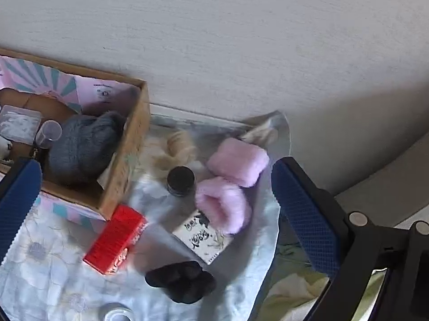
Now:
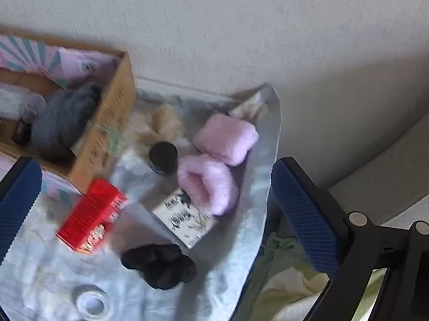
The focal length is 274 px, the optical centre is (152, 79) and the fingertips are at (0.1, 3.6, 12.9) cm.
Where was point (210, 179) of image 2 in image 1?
[227, 202]
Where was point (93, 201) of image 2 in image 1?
[119, 227]
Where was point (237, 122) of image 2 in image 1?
[249, 147]
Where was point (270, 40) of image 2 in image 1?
[284, 73]
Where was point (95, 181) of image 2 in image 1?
[118, 207]
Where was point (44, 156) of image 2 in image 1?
[64, 182]
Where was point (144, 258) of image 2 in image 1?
[168, 277]
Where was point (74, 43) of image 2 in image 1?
[90, 71]
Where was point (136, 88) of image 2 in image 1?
[150, 113]
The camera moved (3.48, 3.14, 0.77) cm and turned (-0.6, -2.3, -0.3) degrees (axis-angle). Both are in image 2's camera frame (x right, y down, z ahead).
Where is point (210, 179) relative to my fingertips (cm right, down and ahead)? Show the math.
In image 1: (227, 202)
Lens distortion: too large to triangulate
Estimated depth ≈ 27.5 cm
Right of the camera ≈ 6.2 cm
Down from the camera ≈ 10.8 cm
Offset = (right, down, depth) − fingertips = (6.2, 10.8, 27.5) − (0.1, 3.6, 12.9) = (6.1, 7.2, 14.6) cm
Between the fingers? no
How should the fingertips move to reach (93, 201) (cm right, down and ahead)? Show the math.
In image 1: (119, 227)
Lens distortion: significant, but it mostly cancels in the depth
Corrected for the turn = (119, 227) rotated by (0.6, 2.3, 0.3) degrees = (130, 223)
Parallax in x = 130 − 93 = 37 px
Pixels from centre = 130 − 152 = -22 px
Depth = (focal length × move right − pixels from centre × move ahead) ÷ parallax = (274 × 3.48 − (-22) × 0.77) ÷ 37 = (953.52 − (-16.94)) ÷ 37 = 970.46 ÷ 37 = 26.2 cm
Right of the camera ≈ -6.3 cm
Down from the camera ≈ 12.8 cm
Offset = (right, down, depth) − fingertips = (-6.3, 12.8, 26.2) − (0.1, 3.6, 12.9) = (-6.4, 9.2, 13.3) cm
Between the fingers? no
